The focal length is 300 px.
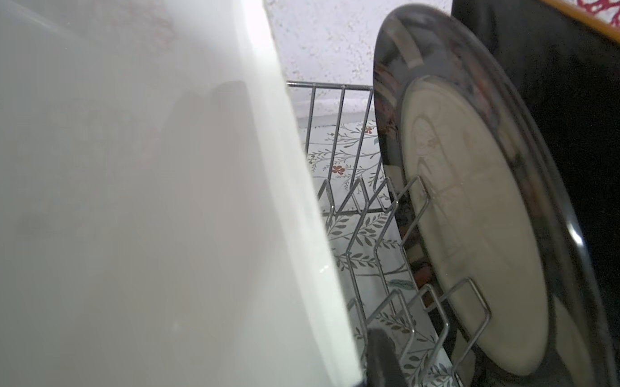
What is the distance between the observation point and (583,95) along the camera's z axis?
110 mm

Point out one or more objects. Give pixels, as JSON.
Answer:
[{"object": "upright white plate", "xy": [103, 190]}]

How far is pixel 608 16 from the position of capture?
281mm

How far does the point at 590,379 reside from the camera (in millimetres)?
79

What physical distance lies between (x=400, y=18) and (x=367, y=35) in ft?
0.934

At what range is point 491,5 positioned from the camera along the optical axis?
0.476 feet

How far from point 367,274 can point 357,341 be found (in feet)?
0.187

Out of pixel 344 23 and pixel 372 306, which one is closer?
pixel 372 306

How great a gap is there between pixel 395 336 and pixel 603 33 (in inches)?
8.61

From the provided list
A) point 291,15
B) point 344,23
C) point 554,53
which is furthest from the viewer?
point 344,23

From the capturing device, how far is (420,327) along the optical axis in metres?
0.244

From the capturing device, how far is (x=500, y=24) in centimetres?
14.4

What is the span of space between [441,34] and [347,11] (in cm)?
29.5

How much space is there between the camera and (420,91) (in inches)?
6.26

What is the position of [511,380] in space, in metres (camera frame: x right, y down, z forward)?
(0.097, 0.084, 0.140)

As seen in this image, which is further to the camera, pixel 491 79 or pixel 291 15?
pixel 291 15

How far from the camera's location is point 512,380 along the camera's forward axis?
0.138 m

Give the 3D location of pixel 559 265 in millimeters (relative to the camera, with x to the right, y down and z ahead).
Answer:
(70, 19, 77)
